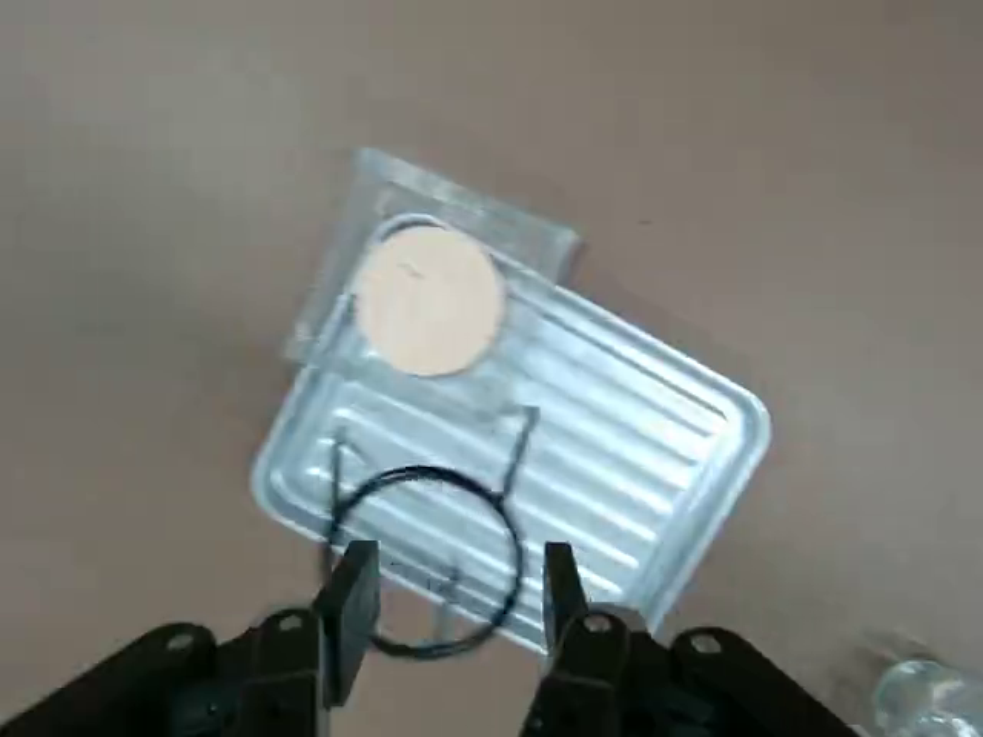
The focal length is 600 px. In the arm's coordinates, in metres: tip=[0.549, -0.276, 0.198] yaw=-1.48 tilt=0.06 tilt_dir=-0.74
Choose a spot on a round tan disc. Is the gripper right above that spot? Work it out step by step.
Round tan disc: pixel (426, 298)
Going straight down, the gripper lands at: (472, 432)
Gap right in the image ≈ -0.026 m
Gap up in the image ≈ 0.079 m
Image right, in the arm's axes = (cos(yaw), sin(yaw)) = (cos(-1.48), sin(-1.48)) = (0.091, -0.996)
Image up, in the arm's axes = (-sin(yaw), cos(yaw)) = (0.996, 0.091)
Move = gap right * image right + gap up * image up = -0.026 * (0.091, -0.996) + 0.079 * (0.996, 0.091) = (0.076, 0.033) m
New position = tip + move = (0.549, -0.276) + (0.076, 0.033) = (0.625, -0.243) m
Length of the move = sqrt(0.076^2 + 0.033^2) = 0.083 m
Lined up (within 0.02 m)? 0.083 >= 0.02, so no
